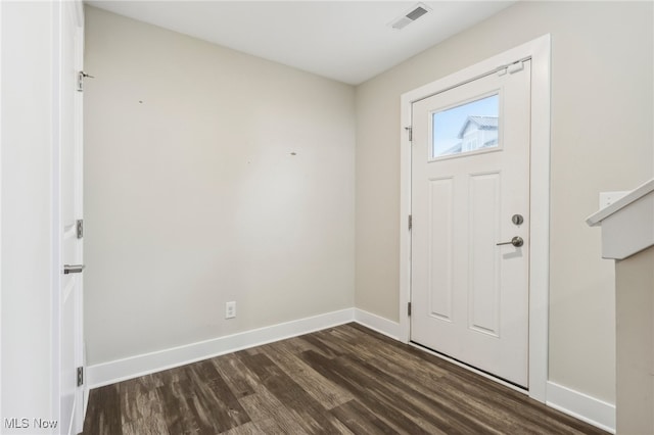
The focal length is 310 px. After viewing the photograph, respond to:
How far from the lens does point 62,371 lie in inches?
45.0

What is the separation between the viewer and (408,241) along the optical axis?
2.69 m

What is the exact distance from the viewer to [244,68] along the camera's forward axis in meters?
2.61

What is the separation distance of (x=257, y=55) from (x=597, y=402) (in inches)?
127

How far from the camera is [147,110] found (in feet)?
7.15

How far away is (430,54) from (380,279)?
1976 mm

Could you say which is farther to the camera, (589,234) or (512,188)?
(512,188)

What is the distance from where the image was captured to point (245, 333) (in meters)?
2.59

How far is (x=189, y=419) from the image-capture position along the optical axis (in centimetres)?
169

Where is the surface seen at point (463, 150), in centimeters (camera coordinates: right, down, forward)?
(100, -49, 231)

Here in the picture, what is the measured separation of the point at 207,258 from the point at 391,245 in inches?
62.2

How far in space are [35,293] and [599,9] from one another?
9.00 feet

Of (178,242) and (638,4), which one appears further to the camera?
(178,242)

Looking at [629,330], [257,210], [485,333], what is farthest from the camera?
[257,210]

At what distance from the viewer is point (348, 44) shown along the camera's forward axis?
247cm

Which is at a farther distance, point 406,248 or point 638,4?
point 406,248

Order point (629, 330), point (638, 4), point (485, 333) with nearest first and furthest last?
point (629, 330)
point (638, 4)
point (485, 333)

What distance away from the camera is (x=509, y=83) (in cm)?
201

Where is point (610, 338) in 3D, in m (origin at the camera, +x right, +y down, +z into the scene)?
(1.44, 0.62, 1.60)

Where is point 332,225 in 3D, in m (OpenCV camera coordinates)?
(0.06, 0.08, 3.15)

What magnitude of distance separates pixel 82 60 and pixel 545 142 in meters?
2.73

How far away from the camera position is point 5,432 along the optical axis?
88cm

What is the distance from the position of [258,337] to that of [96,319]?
1.16 meters
